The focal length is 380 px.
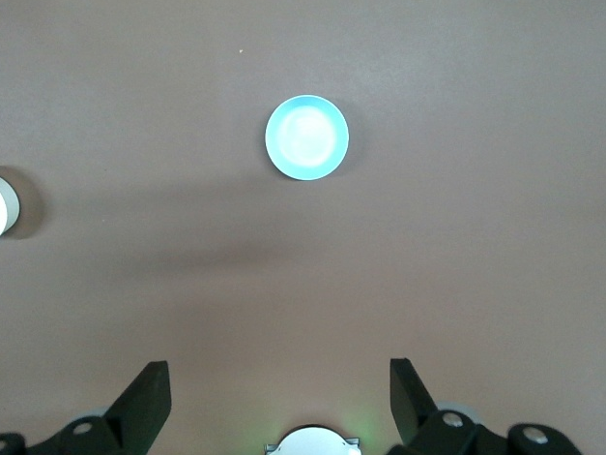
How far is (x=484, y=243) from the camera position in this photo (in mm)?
626

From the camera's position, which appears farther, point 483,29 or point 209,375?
point 209,375

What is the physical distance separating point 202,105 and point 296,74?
149 mm

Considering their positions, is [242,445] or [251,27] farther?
[242,445]

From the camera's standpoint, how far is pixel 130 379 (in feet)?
2.261

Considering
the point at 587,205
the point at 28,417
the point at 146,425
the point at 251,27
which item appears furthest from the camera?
the point at 28,417

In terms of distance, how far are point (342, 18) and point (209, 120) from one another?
245mm

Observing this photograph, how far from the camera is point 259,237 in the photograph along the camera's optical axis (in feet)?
2.037

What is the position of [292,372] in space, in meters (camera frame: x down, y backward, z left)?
(0.267, -0.688, 0.020)

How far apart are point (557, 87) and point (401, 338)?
47.5cm

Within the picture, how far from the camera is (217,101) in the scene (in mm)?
564

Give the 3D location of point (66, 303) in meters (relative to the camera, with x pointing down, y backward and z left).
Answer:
(0.133, -0.649, 0.413)

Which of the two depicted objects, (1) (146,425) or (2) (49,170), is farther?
(2) (49,170)

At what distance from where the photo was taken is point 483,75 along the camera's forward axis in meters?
0.557

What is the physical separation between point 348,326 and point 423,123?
0.364m

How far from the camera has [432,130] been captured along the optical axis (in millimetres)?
578

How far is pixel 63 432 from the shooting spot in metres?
0.103

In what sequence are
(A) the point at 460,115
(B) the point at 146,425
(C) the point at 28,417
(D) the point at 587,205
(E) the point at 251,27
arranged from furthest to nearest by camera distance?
(C) the point at 28,417, (D) the point at 587,205, (A) the point at 460,115, (E) the point at 251,27, (B) the point at 146,425

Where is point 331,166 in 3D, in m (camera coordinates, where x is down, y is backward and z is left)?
(-0.091, -0.565, -0.042)

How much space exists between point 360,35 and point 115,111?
385mm

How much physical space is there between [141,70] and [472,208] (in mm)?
558

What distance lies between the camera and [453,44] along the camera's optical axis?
21.49 inches

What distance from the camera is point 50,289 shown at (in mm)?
642
